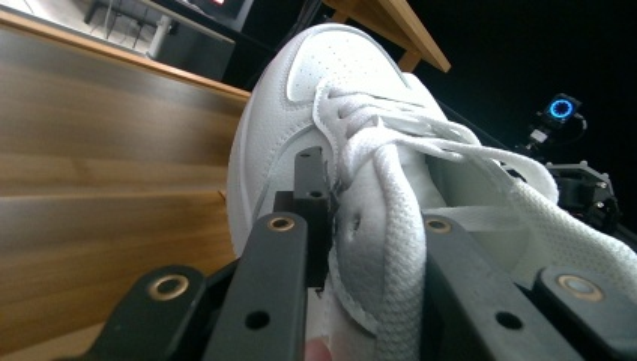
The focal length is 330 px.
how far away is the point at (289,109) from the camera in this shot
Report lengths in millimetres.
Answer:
161 millimetres
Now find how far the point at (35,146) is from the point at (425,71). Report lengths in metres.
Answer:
1.199 metres
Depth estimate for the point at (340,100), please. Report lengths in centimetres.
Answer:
15.0 centimetres
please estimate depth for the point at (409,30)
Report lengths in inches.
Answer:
11.4 inches
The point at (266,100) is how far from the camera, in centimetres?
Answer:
17.0 centimetres
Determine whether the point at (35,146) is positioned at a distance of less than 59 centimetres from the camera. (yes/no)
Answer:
yes
